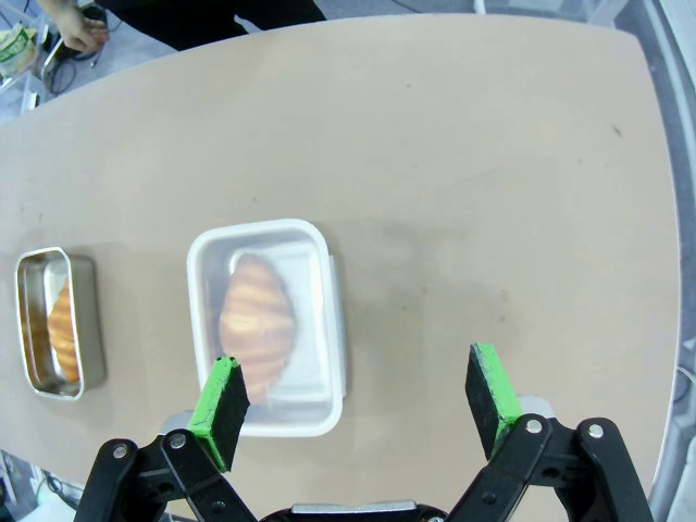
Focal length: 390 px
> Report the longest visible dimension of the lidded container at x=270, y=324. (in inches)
Somewhere around 8.1 inches.
